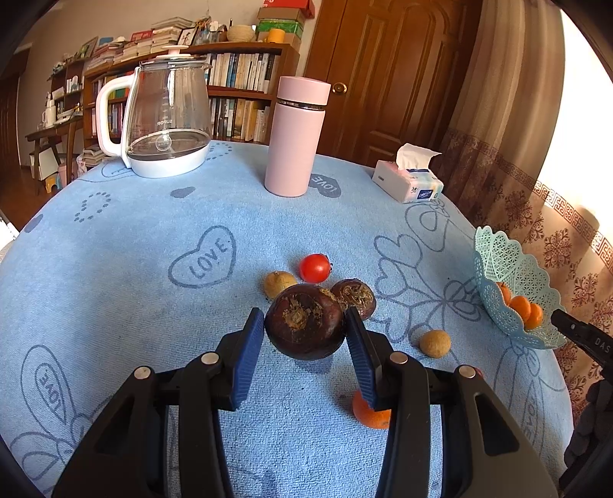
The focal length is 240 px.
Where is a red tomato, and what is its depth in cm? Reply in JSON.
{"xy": [314, 268], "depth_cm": 19.7}
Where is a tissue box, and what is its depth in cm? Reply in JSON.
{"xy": [408, 179], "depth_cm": 36.6}
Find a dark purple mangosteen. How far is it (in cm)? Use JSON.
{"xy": [304, 321], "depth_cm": 11.2}
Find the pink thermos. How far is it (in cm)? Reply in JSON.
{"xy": [297, 136], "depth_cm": 26.4}
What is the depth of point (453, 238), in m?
0.334
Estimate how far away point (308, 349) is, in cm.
10.9
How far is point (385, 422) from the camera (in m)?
0.106
